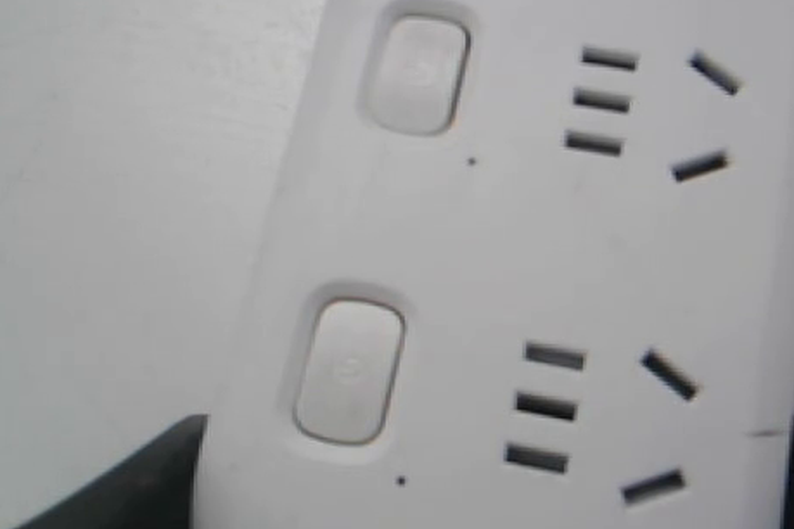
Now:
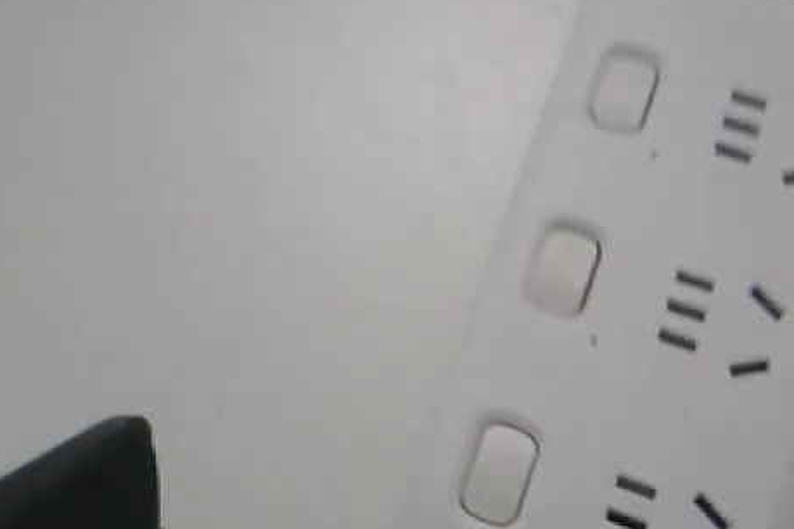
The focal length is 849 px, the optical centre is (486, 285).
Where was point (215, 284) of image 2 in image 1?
out of view
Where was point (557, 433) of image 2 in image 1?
[431, 297]
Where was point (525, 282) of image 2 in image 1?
[363, 96]
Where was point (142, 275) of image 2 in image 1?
out of view
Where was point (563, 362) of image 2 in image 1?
[428, 197]
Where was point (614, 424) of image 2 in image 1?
[513, 273]
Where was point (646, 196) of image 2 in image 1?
out of view
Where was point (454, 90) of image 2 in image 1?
out of view
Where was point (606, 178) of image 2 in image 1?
out of view
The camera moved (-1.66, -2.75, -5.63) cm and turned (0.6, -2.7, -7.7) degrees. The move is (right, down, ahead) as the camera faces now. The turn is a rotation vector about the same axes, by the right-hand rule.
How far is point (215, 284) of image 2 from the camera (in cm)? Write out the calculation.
Same point in image 1: out of view, so can't triangulate
Depth by eye ≈ 21.5 cm
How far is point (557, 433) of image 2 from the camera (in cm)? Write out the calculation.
Same point in image 1: (431, 297)
Lens distortion: small
Without the rotation = (431, 297) rotated by (-0.6, 2.7, 7.7) degrees = (469, 301)
Disparity in y = 301 - 433 = -132 px
Pixels from centre = 301 - 285 = 16 px
Depth = (focal length * move down - pixels from centre * move ahead) / disparity = (849 * (-2.75) - 16 * (-5.63)) / (-132) = (-2334.75 - (-90.08)) / (-132) = -2244.67 / (-132) = 17.0 cm
